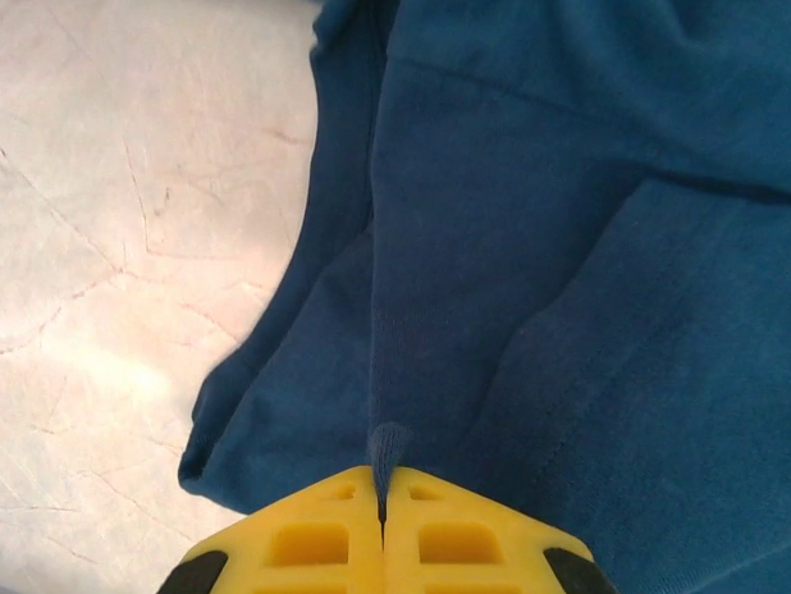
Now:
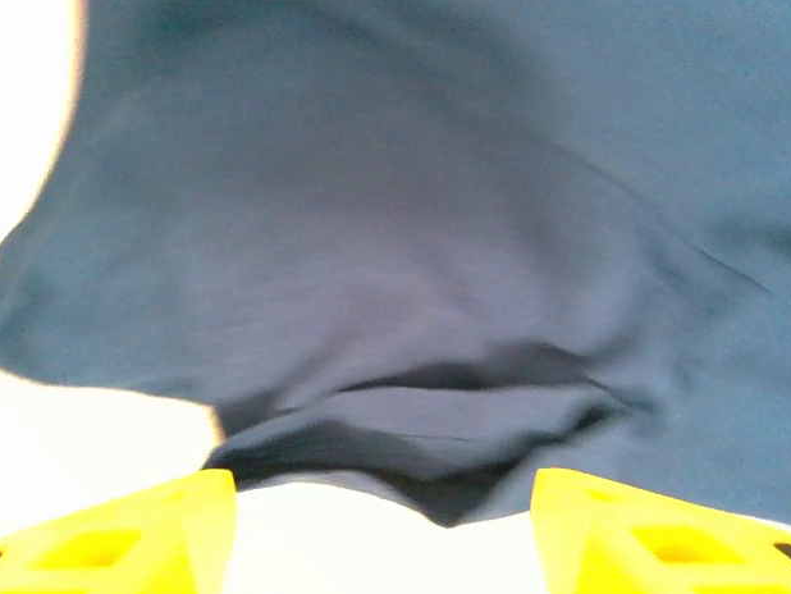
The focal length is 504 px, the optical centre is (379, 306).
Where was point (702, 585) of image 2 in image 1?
on the gripper
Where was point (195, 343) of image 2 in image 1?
hidden
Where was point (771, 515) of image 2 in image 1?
out of view
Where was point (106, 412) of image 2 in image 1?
hidden
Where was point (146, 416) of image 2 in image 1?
hidden
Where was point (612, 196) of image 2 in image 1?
out of view
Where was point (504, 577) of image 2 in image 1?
out of view
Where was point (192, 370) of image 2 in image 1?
hidden
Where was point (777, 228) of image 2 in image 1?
out of view
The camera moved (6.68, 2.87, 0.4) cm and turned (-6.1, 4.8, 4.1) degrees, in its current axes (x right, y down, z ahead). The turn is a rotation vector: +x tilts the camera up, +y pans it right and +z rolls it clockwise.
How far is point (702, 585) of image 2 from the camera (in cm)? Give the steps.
In image 1: it moves with the camera, so can't triangulate
Depth by eye ≈ 5.7 cm
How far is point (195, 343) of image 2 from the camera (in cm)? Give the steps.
In image 1: hidden, so can't triangulate
Depth by eye ≈ 18.6 cm
